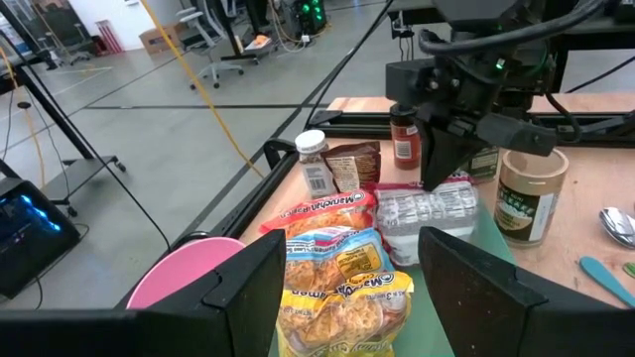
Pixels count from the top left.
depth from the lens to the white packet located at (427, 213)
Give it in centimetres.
roughly 34 centimeters

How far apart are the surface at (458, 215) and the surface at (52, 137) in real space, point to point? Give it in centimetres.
roughly 418 centimeters

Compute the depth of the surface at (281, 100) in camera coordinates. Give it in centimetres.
roughly 313 centimeters

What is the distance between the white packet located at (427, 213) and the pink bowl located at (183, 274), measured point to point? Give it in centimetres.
roughly 30 centimeters

